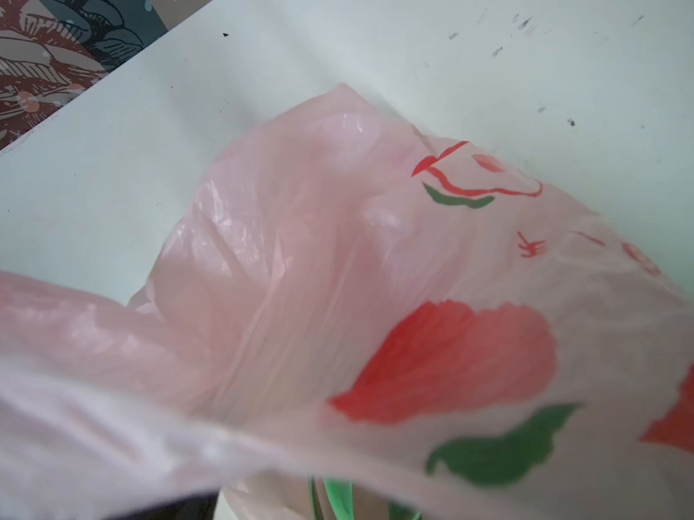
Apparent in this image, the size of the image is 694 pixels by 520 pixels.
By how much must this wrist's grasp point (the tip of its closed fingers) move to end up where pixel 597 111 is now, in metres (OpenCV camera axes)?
(0.203, -0.160, 0.144)

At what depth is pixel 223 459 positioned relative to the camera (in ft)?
0.278

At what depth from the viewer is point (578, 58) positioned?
25.2 centimetres

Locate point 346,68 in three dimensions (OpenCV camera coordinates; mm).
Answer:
(-1, -162, 263)

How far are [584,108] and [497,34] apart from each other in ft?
0.312

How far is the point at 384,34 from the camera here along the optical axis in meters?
0.270

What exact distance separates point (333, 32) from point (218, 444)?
0.317 meters

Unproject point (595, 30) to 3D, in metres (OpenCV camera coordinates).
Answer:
(0.212, -0.183, 0.257)

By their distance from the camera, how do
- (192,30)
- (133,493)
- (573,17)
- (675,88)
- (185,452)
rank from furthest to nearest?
(192,30) → (573,17) → (675,88) → (133,493) → (185,452)

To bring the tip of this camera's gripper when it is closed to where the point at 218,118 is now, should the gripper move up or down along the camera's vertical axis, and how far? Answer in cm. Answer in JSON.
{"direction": "up", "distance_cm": 17.1}

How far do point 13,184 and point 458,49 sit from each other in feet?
1.400

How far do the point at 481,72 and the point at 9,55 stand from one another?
0.459 m

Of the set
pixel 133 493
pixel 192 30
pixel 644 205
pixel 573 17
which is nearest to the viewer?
pixel 133 493

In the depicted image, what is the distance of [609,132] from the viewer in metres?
0.235

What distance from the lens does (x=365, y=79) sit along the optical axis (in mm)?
259

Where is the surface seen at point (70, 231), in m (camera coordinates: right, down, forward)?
(-0.242, -0.023, 0.243)

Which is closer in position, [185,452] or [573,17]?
[185,452]

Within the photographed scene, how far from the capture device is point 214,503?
78 millimetres

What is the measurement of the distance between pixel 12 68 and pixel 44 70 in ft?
0.081

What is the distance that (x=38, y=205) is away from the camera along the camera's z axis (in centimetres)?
25.1

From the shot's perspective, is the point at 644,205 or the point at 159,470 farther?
the point at 644,205

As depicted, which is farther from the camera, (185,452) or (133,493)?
(133,493)

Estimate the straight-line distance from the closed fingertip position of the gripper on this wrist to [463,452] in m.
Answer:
0.038

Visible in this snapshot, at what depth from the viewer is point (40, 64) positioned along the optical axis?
295 millimetres

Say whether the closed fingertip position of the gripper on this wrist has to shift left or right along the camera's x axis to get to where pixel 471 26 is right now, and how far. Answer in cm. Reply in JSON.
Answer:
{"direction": "right", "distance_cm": 11.6}

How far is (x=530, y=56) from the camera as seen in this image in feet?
0.837

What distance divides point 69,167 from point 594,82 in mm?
464
